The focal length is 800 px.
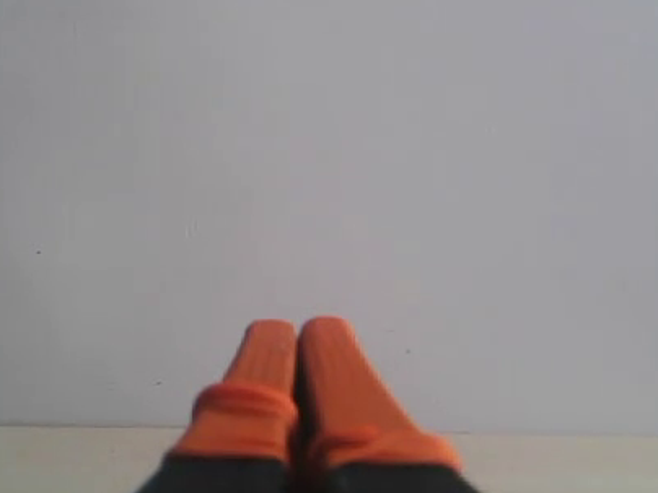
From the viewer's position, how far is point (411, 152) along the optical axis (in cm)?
61.0

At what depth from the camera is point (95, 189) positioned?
0.612 m

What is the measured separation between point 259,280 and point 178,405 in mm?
139

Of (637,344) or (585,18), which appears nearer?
(585,18)

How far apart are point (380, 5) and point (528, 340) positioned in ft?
1.012

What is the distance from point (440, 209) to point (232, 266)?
17.2cm

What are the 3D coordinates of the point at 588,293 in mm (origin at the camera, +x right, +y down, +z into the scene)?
(209, 37, 673)

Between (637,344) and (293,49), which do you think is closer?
(293,49)

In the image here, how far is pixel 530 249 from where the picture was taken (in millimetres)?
653

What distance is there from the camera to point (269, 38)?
0.564 metres

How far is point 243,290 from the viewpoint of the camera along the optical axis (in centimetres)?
65.8

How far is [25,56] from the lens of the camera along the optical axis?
1.842 feet

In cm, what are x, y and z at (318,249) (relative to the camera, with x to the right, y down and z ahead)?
(-0.9, 0.2, 64.4)

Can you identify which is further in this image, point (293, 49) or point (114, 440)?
point (114, 440)

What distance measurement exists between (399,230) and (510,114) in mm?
123

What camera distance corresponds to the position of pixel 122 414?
70.4cm

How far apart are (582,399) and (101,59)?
486mm

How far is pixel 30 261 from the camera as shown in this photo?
63.7 centimetres

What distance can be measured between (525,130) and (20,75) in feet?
1.235

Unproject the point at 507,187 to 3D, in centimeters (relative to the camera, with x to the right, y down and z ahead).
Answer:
(13.7, -4.6, 62.8)

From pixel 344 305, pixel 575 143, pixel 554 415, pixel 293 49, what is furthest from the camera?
pixel 554 415

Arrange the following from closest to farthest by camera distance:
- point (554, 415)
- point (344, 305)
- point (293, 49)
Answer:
1. point (293, 49)
2. point (344, 305)
3. point (554, 415)

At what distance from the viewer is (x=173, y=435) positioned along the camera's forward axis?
70.6 cm
